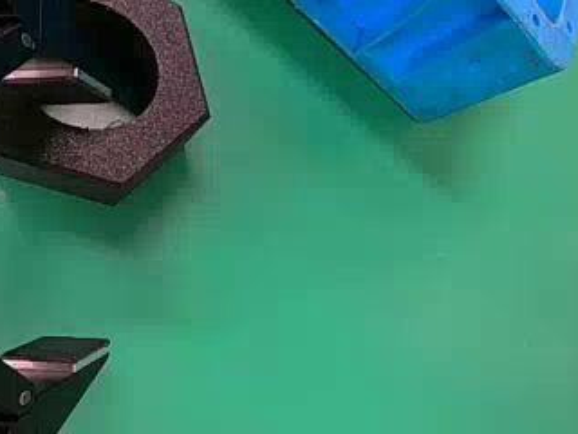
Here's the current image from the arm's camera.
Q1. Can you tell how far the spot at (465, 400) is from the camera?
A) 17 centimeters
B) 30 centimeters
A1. B)

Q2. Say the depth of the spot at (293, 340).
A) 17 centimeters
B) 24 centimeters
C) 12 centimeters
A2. B)

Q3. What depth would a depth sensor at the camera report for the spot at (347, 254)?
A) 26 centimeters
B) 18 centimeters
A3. A)

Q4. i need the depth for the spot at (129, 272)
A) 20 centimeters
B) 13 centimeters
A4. A)

